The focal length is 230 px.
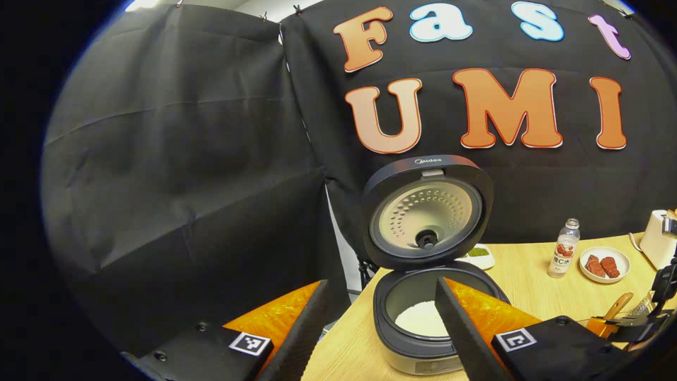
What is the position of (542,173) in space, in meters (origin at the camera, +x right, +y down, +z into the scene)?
(0.637, -0.063, 0.497)

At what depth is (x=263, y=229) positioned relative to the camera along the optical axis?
770 millimetres

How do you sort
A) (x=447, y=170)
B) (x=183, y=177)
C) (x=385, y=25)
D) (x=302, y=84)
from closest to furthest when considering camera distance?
1. (x=447, y=170)
2. (x=183, y=177)
3. (x=385, y=25)
4. (x=302, y=84)

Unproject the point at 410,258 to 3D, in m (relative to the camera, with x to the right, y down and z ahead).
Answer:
(0.140, 0.156, 0.419)

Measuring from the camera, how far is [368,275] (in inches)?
49.53

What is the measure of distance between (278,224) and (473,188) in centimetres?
71.2

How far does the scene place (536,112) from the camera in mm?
449

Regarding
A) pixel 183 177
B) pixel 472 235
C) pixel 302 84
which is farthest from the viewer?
pixel 302 84

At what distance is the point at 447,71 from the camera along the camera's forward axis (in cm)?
59.2

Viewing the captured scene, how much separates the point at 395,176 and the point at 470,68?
0.590 m

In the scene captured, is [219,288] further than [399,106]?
No

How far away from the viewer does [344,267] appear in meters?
1.294

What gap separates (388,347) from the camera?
252 millimetres

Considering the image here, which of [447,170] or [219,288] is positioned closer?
[447,170]

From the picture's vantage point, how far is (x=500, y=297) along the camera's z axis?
0.843ft

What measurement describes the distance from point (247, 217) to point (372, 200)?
53.0cm

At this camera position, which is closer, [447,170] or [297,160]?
[447,170]

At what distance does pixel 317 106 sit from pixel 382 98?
13.03 inches

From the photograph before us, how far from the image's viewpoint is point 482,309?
85 mm

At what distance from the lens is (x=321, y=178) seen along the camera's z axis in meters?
1.082

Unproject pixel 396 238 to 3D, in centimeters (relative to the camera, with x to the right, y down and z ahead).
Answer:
(10.7, 10.2, 40.2)

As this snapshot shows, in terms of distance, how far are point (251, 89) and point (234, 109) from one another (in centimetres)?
14.5

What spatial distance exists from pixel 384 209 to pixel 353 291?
126.8 cm
